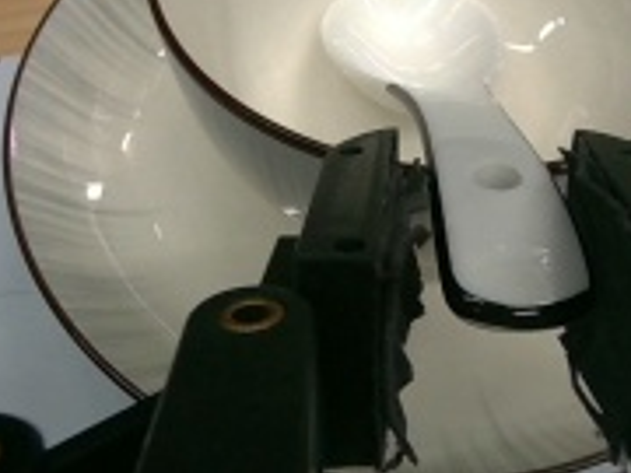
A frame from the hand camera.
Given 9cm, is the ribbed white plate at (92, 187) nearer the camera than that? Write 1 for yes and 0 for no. 0
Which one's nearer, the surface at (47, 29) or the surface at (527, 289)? surface at (527, 289)
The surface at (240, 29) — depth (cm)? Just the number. 16.1
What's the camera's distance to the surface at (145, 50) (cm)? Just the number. 19.4
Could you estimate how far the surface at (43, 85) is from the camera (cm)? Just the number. 17.7
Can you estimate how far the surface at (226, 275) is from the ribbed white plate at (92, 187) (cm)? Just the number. 3.5
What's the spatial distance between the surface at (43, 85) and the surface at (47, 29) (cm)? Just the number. 1.5
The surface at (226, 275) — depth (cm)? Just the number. 17.3
